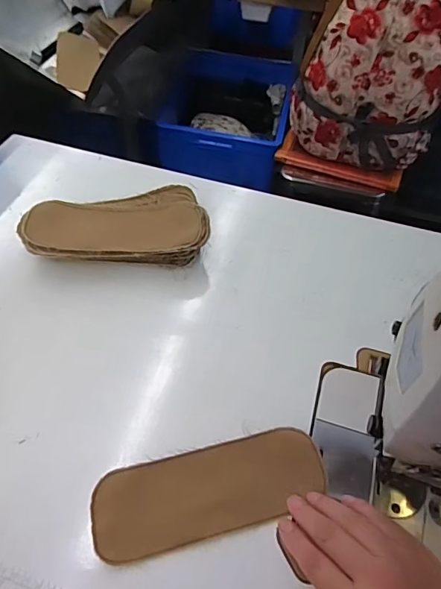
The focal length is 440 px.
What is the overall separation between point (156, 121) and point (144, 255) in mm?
848

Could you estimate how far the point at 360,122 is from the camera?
0.998 metres

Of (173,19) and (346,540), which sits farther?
(173,19)

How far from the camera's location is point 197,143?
3.949 feet

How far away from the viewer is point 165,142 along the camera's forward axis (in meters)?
1.214

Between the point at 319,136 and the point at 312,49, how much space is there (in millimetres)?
189

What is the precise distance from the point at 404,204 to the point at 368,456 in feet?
4.388

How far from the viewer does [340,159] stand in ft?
3.585

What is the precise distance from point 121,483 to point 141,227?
26.7 centimetres

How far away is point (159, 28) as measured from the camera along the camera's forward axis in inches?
65.34

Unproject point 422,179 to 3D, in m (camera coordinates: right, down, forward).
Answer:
(0.673, -0.384, 1.458)

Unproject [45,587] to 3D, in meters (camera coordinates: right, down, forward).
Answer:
(-0.128, 0.213, 0.317)

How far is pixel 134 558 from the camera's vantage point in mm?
330

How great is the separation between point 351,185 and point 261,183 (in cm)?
24.0

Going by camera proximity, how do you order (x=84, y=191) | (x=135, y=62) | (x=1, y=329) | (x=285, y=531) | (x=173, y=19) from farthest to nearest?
(x=173, y=19) → (x=135, y=62) → (x=84, y=191) → (x=1, y=329) → (x=285, y=531)

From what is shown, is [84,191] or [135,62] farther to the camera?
[135,62]

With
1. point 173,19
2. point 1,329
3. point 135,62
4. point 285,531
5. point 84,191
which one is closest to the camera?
point 285,531

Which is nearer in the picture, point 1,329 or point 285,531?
point 285,531

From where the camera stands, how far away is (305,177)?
1.147 m

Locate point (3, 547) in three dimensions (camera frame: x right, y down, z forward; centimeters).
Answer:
(-16.5, 19.2, 33.2)

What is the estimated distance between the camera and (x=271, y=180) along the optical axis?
1185 mm

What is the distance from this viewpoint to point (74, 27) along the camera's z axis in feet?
3.454

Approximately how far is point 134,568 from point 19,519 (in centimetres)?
9.9
